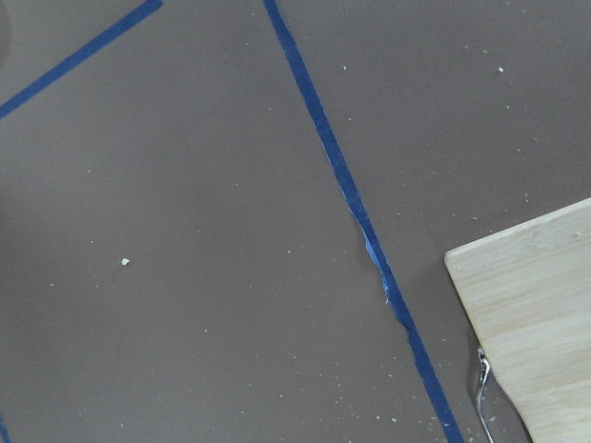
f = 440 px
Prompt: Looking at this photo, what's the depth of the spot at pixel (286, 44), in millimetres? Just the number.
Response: 293

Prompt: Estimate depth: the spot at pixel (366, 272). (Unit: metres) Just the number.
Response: 0.294

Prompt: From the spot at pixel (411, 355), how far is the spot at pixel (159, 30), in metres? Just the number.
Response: 0.289

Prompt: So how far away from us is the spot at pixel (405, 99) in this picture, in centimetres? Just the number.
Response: 27.4

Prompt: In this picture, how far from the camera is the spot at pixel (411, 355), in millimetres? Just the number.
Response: 290

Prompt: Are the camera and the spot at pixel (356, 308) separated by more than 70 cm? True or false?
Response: false

